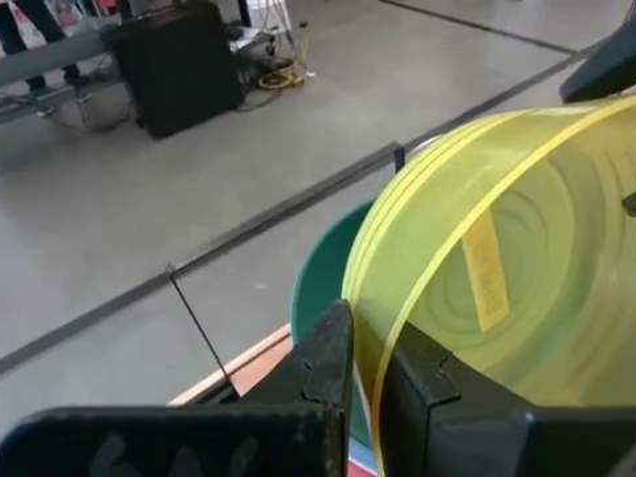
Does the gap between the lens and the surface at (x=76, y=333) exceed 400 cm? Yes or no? no
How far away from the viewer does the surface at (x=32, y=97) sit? 264 cm
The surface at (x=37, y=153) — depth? 283 cm
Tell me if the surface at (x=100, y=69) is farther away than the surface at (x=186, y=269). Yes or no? yes
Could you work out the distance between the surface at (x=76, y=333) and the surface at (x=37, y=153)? 174 cm
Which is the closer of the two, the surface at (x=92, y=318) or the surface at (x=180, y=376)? the surface at (x=180, y=376)
